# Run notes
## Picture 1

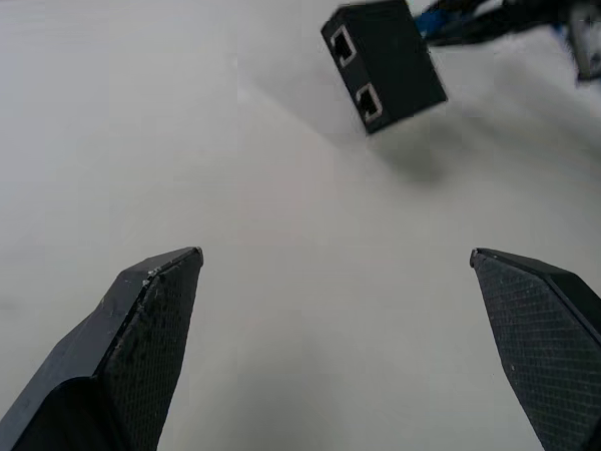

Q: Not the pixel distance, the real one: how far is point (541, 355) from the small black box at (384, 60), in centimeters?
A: 17.1
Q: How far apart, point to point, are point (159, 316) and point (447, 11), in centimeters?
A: 25.7
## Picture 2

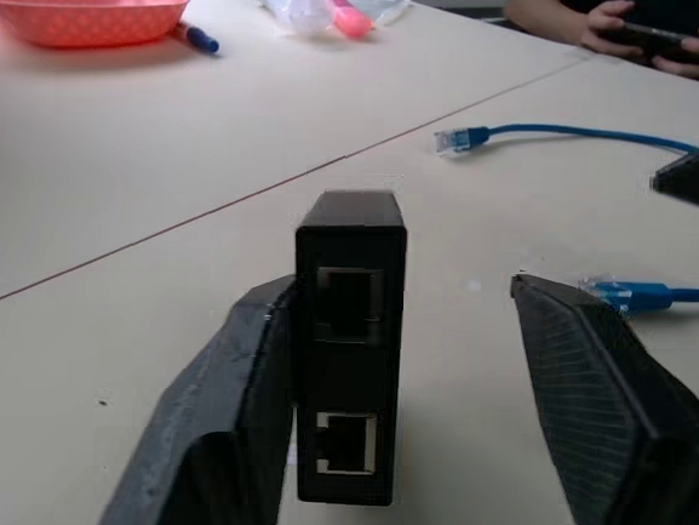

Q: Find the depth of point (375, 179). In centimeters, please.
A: 26.5
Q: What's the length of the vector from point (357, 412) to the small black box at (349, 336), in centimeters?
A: 1.6
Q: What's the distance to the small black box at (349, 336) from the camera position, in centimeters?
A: 9.0
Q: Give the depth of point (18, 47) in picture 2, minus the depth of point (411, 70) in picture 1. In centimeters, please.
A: 18.3
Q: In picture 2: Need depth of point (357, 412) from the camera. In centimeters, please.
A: 9.4
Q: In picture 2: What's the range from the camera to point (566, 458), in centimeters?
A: 7.5
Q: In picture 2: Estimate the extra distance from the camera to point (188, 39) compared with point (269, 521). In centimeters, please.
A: 37.1
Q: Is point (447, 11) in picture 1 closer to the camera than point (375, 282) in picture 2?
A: no
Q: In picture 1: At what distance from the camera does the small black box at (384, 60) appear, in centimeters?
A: 20.4
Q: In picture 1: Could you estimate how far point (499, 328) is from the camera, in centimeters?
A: 8.9
